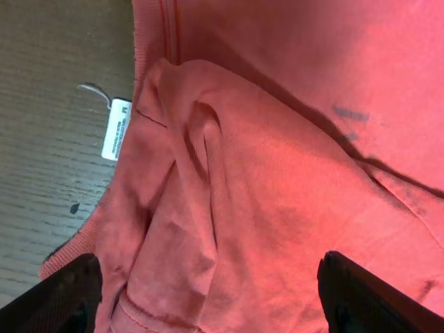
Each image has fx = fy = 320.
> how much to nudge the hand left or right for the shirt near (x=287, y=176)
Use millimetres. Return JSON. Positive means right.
{"right_mm": 41}
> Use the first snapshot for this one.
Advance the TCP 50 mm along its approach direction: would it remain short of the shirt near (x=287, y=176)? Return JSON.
{"estimate": true}
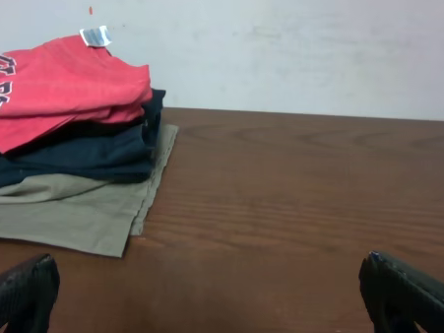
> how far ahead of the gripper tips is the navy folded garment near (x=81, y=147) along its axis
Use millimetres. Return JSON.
{"estimate_mm": 235}
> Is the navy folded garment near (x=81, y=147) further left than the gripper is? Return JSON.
{"estimate": true}
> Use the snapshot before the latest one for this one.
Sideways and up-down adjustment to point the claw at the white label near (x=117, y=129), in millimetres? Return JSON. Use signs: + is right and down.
{"right_mm": -49, "down_mm": -11}
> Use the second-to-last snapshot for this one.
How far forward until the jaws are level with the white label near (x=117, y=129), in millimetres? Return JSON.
{"estimate_mm": 86}
